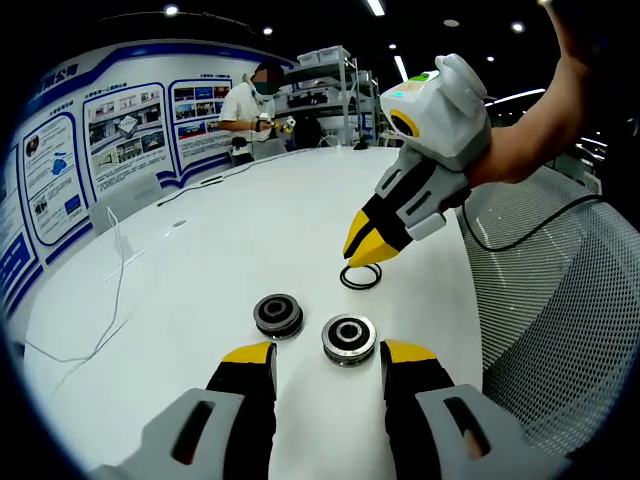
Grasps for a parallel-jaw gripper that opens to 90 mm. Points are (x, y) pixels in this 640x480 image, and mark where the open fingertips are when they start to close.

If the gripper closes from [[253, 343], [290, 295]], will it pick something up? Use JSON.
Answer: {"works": true}

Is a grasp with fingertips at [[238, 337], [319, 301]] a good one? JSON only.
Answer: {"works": true}

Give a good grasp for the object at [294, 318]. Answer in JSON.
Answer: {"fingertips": [[247, 330], [313, 308]]}

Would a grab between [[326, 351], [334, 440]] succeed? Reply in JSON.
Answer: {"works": false, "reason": "finger_hits_object"}

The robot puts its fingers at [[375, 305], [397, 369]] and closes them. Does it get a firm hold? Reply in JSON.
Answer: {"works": false, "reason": "slips"}

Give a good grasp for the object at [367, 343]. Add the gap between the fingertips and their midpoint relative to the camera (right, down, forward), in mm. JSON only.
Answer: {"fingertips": [[310, 342], [388, 341]], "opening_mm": 64, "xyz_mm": [20, 79, 156]}

